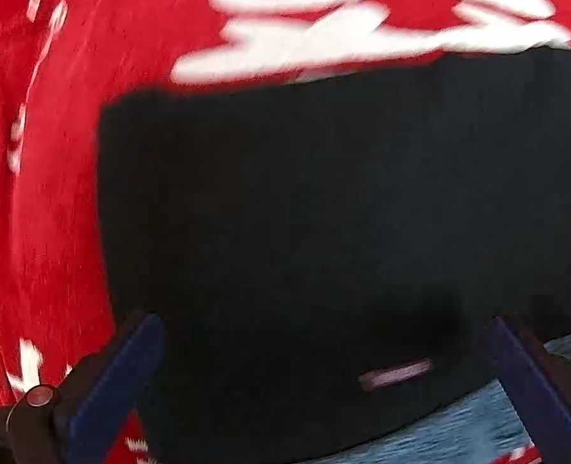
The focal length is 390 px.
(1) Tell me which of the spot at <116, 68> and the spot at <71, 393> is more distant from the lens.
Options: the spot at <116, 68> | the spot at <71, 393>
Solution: the spot at <116, 68>
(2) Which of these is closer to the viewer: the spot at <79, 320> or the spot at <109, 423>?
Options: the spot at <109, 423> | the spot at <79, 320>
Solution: the spot at <109, 423>
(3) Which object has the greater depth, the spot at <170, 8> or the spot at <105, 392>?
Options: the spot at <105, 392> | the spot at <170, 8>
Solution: the spot at <170, 8>
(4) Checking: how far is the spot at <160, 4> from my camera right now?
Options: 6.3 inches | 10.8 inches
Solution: 10.8 inches
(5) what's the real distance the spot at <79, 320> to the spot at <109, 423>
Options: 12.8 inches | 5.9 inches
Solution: 5.9 inches
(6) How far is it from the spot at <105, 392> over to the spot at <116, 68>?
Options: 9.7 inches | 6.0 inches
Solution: 9.7 inches
